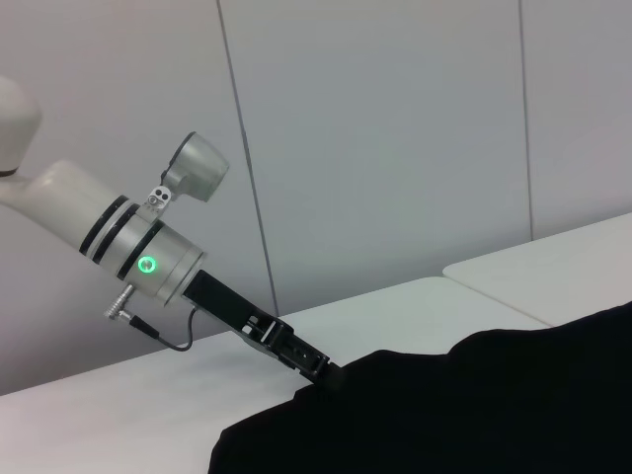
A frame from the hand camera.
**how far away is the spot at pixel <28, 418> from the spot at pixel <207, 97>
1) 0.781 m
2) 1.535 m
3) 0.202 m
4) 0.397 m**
4)

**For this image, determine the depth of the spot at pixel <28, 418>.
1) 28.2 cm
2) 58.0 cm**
2)

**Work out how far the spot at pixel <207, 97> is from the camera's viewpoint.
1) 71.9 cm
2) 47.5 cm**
1)

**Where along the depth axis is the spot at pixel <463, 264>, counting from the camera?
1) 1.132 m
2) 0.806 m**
2)

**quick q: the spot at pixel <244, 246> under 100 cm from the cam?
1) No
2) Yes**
2)

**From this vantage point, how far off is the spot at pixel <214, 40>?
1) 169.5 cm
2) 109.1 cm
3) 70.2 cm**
3)

